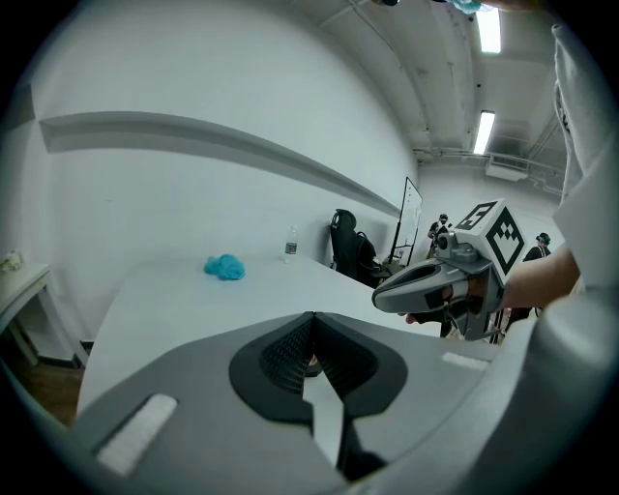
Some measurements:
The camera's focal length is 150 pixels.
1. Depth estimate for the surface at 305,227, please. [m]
Approx. 1.27 meters
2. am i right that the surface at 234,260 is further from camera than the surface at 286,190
No
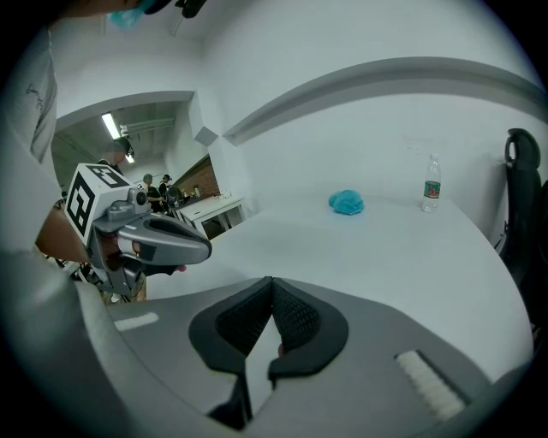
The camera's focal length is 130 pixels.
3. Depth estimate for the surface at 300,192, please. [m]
Approx. 1.07 meters
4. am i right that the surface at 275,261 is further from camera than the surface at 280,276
Yes
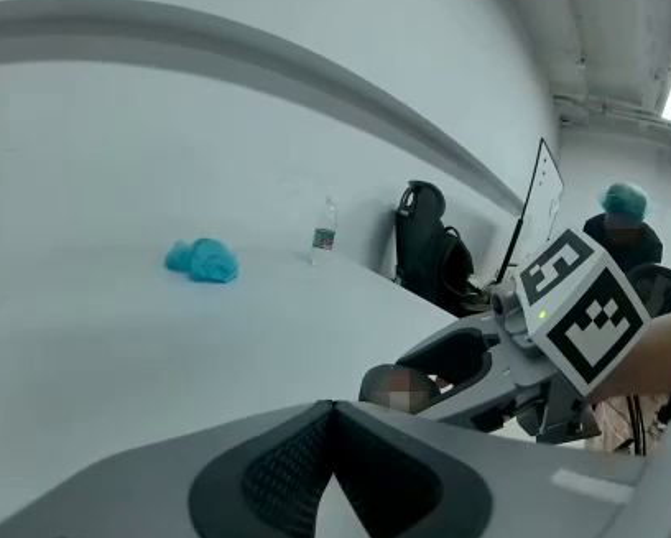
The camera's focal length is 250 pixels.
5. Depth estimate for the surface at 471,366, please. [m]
Approx. 0.21 meters
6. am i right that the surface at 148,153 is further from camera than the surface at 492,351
Yes
